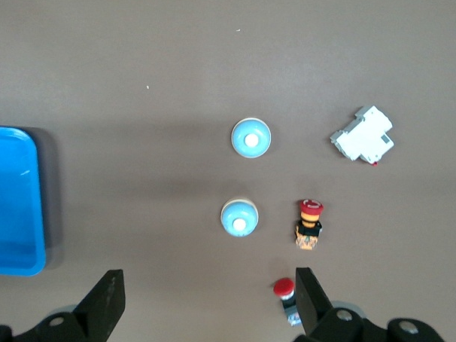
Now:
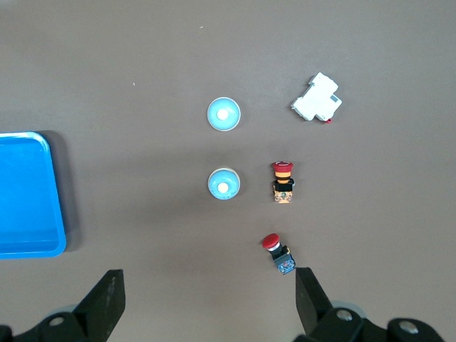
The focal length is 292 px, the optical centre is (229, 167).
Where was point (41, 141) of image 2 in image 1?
[27, 139]
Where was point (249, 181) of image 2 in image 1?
[269, 217]
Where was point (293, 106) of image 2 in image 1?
[335, 140]
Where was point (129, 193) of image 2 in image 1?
[125, 213]
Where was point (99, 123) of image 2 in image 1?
[100, 128]
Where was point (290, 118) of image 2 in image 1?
[328, 152]
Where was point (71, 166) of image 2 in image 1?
[61, 173]
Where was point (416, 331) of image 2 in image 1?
on the gripper
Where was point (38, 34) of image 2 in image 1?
[36, 9]
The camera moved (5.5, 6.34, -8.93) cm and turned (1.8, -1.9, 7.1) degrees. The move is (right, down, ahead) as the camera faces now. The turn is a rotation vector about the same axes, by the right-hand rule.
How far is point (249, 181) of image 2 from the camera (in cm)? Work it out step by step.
Same point in image 1: (269, 217)
Lens distortion: small
Corrected for the turn = (269, 217) rotated by (-1.8, 1.9, -7.1) degrees = (286, 221)
Shift in y = 221 − 181 = 40 px
Pixels from centre = 221 − 167 = 54 px
Depth = (focal length × move down − pixels from centre × move ahead) ÷ shift = (292 × 6.34 − 54 × (-8.93)) ÷ 40 = (1851.28 − (-482.22)) ÷ 40 = 2333.5 ÷ 40 = 58.3 cm
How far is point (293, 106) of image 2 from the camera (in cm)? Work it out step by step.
Same point in image 1: (335, 140)
Lens distortion: small
Corrected for the turn = (335, 140) rotated by (-1.8, 1.9, -7.1) degrees = (342, 135)
Shift in x = 342 − 293 = 49 px
Pixels from centre = 342 − 229 = 113 px
Depth = (focal length × move right − pixels from centre × move ahead) ÷ shift = (292 × 5.5 − 113 × (-8.93)) ÷ 49 = (1606 − (-1009.09)) ÷ 49 = 2615.09 ÷ 49 = 53.4 cm
